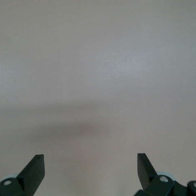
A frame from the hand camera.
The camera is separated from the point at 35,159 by 13.9cm.
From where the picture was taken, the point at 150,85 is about 57.3cm away.
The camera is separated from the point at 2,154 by 61.3cm.
